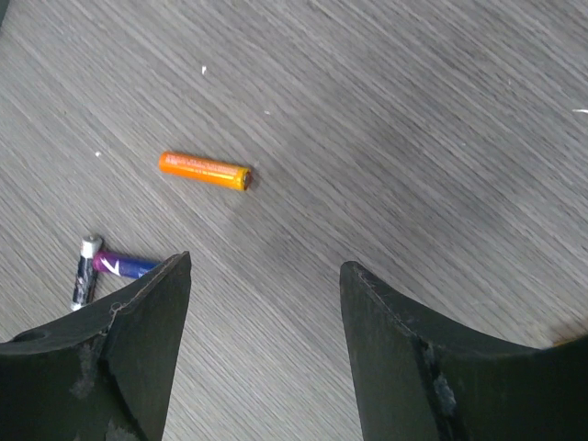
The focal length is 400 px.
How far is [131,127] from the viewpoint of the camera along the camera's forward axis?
19.3 centimetres

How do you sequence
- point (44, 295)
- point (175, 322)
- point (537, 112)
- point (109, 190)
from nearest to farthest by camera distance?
point (175, 322), point (537, 112), point (109, 190), point (44, 295)

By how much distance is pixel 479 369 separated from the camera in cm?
5.2

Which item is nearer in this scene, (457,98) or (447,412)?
(447,412)

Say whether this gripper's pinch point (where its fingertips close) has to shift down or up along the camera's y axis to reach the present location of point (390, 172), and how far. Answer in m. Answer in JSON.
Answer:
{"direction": "up", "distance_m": 0.037}

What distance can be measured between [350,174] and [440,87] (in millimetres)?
47

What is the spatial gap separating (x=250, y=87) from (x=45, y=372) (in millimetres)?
147

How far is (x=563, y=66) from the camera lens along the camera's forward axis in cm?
14.5

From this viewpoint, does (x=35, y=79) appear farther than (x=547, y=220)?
Yes

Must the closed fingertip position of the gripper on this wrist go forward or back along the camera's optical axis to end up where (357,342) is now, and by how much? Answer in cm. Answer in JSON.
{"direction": "back", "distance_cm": 3.2}

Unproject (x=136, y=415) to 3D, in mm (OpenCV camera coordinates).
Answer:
(-36, 45, 88)

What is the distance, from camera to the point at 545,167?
0.495 ft

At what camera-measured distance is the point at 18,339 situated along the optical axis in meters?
0.070

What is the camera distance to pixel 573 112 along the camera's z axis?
0.146 m

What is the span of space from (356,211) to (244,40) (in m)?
0.089

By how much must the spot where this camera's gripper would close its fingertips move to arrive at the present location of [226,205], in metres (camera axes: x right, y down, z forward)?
(-0.020, -0.024, 0.037)

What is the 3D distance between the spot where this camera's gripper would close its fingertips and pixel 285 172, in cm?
4.8

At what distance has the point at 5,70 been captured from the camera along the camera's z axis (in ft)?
0.683

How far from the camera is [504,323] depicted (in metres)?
0.163

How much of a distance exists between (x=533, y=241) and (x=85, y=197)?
0.210 meters

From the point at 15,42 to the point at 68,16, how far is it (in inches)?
1.51

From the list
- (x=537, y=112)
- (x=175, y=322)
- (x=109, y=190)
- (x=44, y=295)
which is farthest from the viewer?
(x=44, y=295)

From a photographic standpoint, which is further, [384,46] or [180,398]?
[180,398]

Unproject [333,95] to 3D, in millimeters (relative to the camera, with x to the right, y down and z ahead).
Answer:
(16, -52, 166)

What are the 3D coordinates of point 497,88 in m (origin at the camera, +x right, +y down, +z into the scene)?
(0.075, -0.049, 0.151)

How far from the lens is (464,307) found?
166 millimetres
